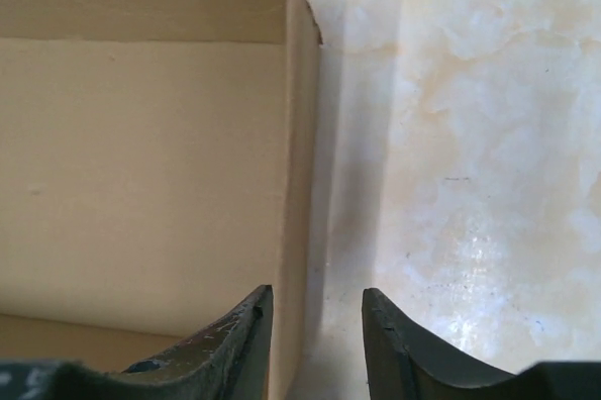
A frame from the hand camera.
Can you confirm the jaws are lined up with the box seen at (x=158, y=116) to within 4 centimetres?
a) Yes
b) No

b

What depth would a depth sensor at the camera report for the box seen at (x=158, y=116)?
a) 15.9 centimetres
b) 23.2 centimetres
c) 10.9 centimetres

b

